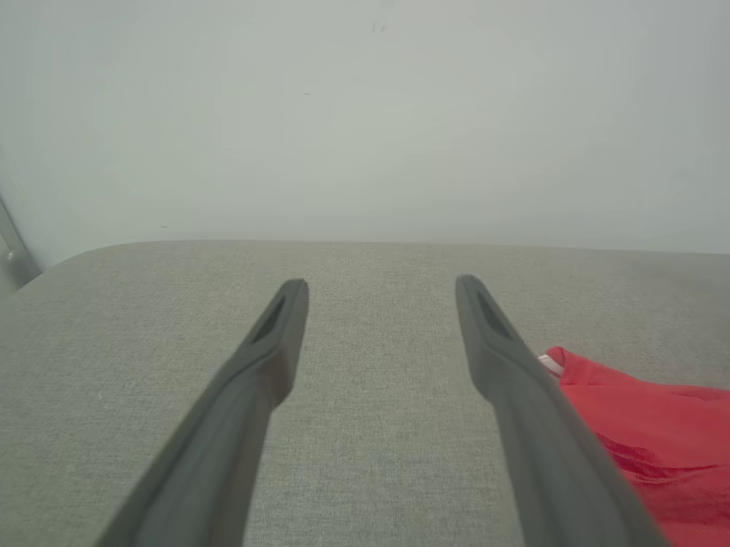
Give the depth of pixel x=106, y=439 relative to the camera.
10.0 in.
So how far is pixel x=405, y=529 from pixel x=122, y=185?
27.6 in.
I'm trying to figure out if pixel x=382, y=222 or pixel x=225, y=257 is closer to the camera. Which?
Pixel x=225, y=257.
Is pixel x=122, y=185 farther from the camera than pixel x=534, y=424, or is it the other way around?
Pixel x=122, y=185.
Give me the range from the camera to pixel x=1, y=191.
27.1 in.
